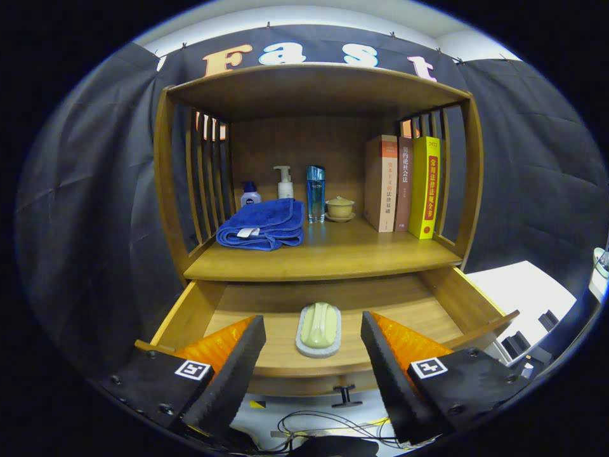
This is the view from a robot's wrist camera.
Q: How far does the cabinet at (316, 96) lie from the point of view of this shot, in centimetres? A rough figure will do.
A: 38
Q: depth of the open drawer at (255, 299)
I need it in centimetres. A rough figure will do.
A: 44
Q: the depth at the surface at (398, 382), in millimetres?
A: 55
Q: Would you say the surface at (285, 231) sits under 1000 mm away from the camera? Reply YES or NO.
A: YES
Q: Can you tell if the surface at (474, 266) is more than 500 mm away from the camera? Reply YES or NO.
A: YES
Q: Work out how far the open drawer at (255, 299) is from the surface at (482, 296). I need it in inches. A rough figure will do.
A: 18
